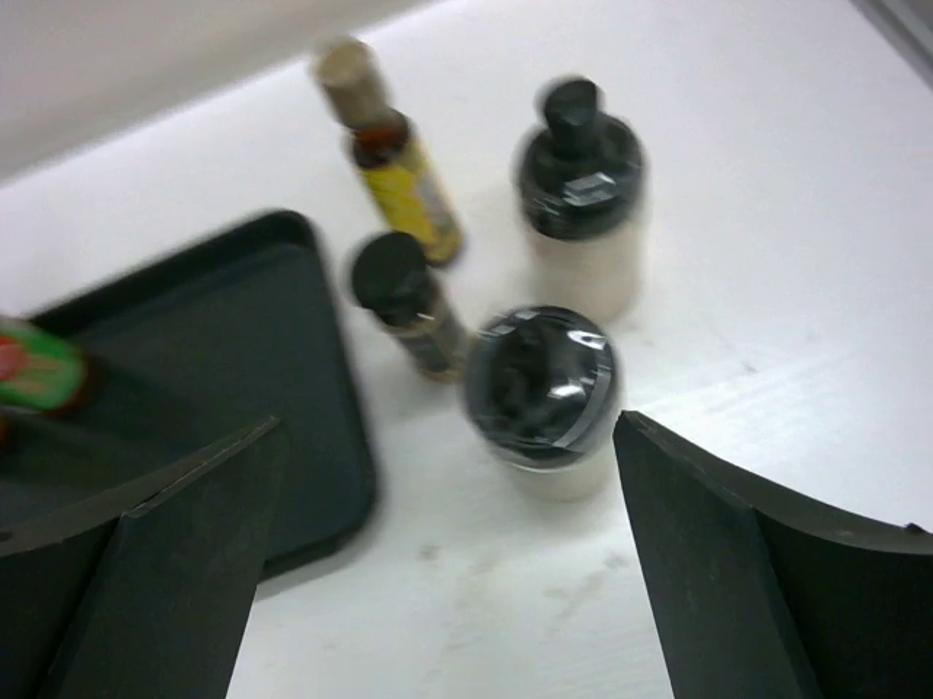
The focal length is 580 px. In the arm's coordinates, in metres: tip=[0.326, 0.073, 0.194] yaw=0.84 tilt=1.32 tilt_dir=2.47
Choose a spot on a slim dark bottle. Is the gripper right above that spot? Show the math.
Slim dark bottle: pixel (403, 299)
Spot straight below the gripper: (542, 526)
Gap right in the image: about -0.042 m
Gap up in the image: about 0.086 m
Image right, in the arm's axes = (cos(yaw), sin(yaw)) = (cos(0.84), sin(0.84)) = (0.667, 0.745)
Image up, in the arm's axes = (-sin(yaw), cos(yaw)) = (-0.745, 0.667)
Move = gap right * image right + gap up * image up = -0.042 * (0.667, 0.745) + 0.086 * (-0.745, 0.667) = (-0.092, 0.026) m
Goal = tip + move = (0.326, 0.073) + (-0.092, 0.026) = (0.234, 0.099) m
Length of the move = sqrt((-0.092)^2 + 0.026^2) = 0.096 m
Lined up (within 0.02 m)? 0.096 >= 0.02, so no
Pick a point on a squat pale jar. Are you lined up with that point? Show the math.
Squat pale jar: pixel (544, 393)
Spot straight below the gripper: (542, 526)
Gap right in the image: about 0.019 m
Gap up in the image: about 0.029 m
Image right, in the arm's axes = (cos(yaw), sin(yaw)) = (cos(0.84), sin(0.84)) = (0.667, 0.745)
Image up, in the arm's axes = (-sin(yaw), cos(yaw)) = (-0.745, 0.667)
Move = gap right * image right + gap up * image up = 0.019 * (0.667, 0.745) + 0.029 * (-0.745, 0.667) = (-0.009, 0.033) m
Goal = tip + move = (0.326, 0.073) + (-0.009, 0.033) = (0.317, 0.106) m
Length of the move = sqrt((-0.009)^2 + 0.033^2) = 0.034 m
Lined up (within 0.02 m)? 0.034 >= 0.02, so no
